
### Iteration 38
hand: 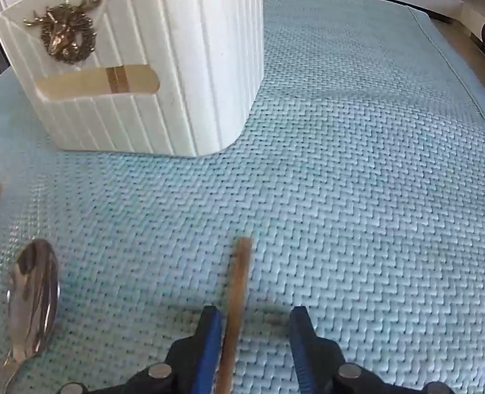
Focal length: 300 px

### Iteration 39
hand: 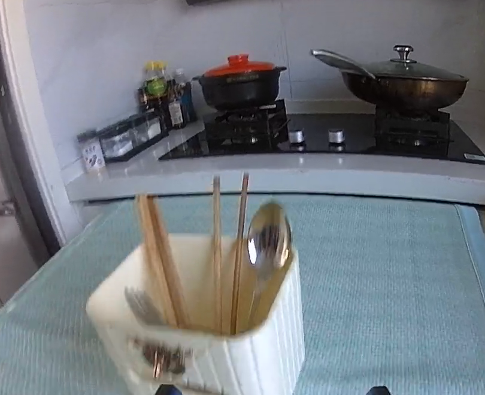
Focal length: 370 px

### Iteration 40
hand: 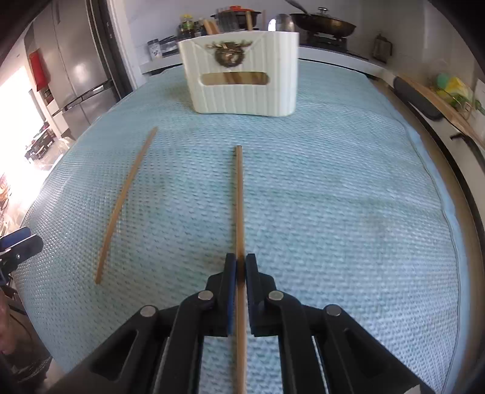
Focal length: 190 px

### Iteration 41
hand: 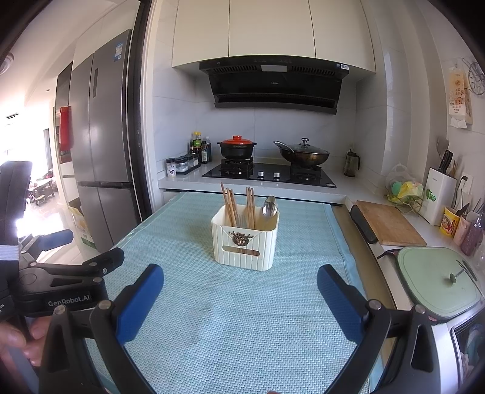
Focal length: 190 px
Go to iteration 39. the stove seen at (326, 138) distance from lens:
829 mm
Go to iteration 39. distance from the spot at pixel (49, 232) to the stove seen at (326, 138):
738 mm
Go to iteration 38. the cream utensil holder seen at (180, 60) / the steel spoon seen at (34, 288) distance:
130 mm
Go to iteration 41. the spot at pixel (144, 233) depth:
610 mm
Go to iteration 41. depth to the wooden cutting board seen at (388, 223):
507 mm
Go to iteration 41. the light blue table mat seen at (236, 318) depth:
337 mm
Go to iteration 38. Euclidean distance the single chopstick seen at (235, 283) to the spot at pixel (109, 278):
66 mm
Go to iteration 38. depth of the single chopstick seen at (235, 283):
132 mm
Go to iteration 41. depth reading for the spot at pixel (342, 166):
1244 mm
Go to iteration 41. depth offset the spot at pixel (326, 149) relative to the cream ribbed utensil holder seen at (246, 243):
801 mm
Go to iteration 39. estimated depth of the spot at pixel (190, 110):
1278 mm
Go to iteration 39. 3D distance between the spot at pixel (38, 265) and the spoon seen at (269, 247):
954 mm
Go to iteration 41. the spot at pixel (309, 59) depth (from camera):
718 mm
